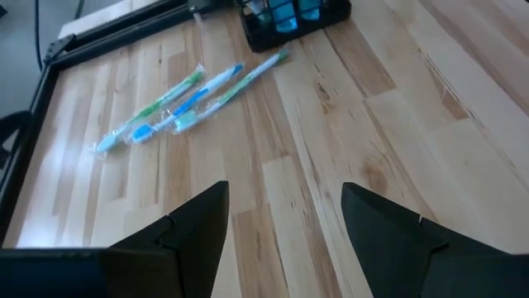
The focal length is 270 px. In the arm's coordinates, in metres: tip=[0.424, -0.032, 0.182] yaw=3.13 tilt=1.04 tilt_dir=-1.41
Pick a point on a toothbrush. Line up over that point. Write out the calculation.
Toothbrush: at (144, 132)
Spot straight below the gripper: (330, 283)
Error right in the picture ≈ -0.220 m
Error up in the picture ≈ 0.193 m
Picture right, in the arm's axes = (cos(yaw), sin(yaw)) = (cos(3.13), sin(3.13)) = (-1.000, 0.012)
Picture up, in the arm's axes = (-sin(yaw), cos(yaw)) = (-0.012, -1.000)
Move = error right × picture right + error up × picture up = -0.220 × (-1.000, 0.012) + 0.193 × (-0.012, -1.000) = (0.218, -0.196) m
Target = tip + move = (0.424, -0.032) + (0.218, -0.196) = (0.642, -0.228) m
Distance to move = √(0.218² + (-0.196)²) = 0.293 m
Lined up before moving (within 0.02 m)? 0.293 ≥ 0.02, so no
